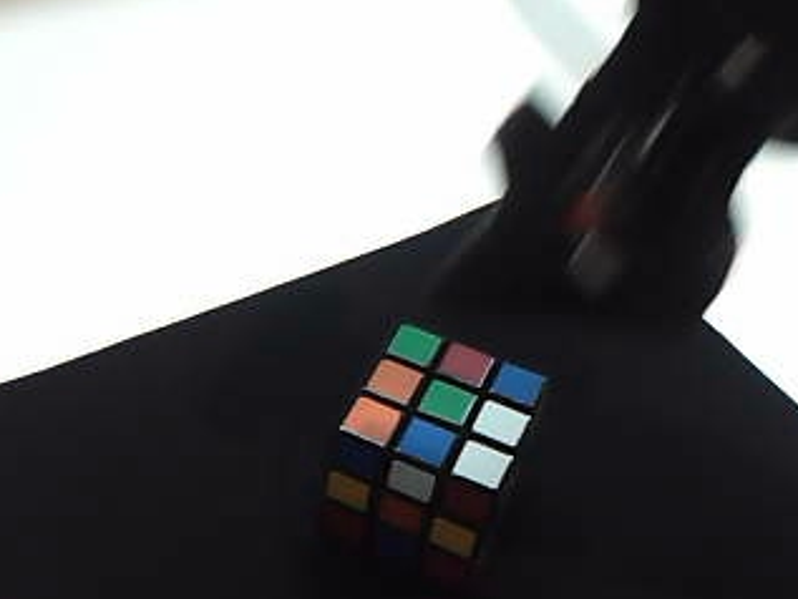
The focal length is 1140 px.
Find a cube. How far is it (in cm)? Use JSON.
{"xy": [434, 429], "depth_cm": 36.9}
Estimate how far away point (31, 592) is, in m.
0.37
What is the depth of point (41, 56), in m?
0.57
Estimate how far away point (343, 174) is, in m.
0.55
